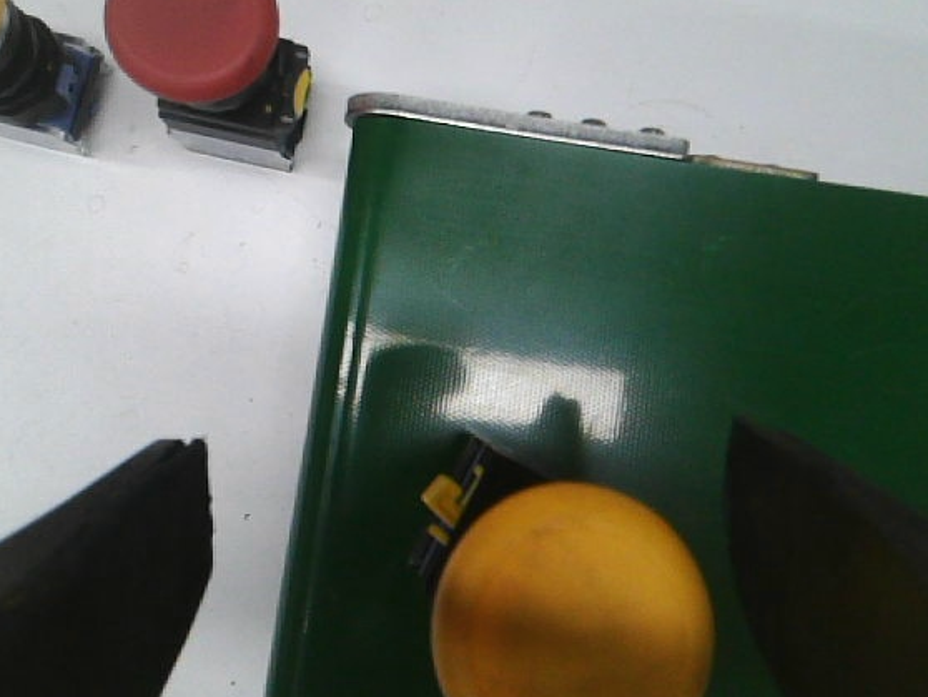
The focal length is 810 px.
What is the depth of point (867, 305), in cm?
19.3
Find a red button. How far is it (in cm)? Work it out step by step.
Location: (190, 17)
Edge pixels: (105, 20), (278, 20)
Size in the image = 278 − 105 = 173 px
True size ≈ 3.8 cm
Depth = focal length × true size / size in the image = 810 × 3.8 / 173 = 17.8 cm
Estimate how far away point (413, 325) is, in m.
0.187
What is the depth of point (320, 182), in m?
0.259
